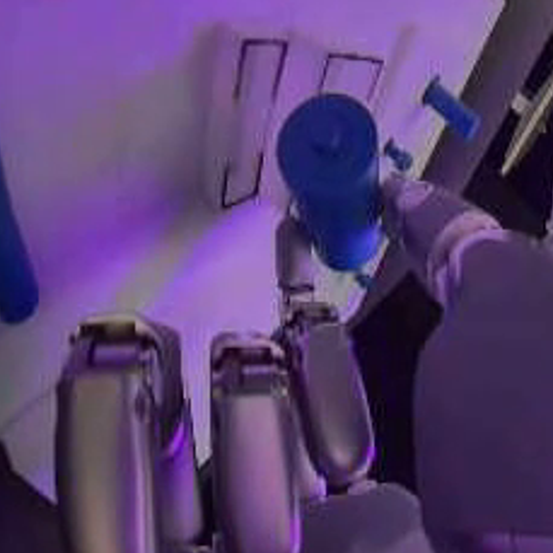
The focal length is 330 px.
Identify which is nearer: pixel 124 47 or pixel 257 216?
pixel 124 47

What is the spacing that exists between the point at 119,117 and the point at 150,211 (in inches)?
1.35

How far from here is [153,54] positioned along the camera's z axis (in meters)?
0.088

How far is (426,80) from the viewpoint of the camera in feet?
0.643

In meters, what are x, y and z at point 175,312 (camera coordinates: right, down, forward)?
(-0.052, 0.014, 0.164)

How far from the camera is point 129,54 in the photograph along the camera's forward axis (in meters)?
0.083

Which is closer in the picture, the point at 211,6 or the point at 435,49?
the point at 211,6

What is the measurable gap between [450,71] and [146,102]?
22.9 cm

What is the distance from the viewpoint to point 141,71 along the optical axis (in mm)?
88

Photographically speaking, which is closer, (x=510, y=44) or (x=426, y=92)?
(x=426, y=92)

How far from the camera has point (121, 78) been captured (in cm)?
8.6

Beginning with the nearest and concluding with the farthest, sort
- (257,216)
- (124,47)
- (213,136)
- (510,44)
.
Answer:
(124,47)
(213,136)
(257,216)
(510,44)

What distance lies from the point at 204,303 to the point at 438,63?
0.201m

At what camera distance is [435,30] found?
16.8cm

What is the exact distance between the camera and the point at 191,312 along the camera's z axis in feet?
0.574

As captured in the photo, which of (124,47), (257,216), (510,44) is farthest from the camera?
(510,44)

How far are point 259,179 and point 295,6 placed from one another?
0.185 ft

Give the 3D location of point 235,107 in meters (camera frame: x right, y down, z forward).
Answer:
(-0.015, -0.044, 0.105)

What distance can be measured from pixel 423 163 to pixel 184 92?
285 millimetres

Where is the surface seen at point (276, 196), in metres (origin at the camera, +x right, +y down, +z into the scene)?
(-0.001, -0.029, 0.147)

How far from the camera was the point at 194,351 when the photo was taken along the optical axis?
197 millimetres

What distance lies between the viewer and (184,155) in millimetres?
118

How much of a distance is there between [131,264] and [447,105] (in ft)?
0.658
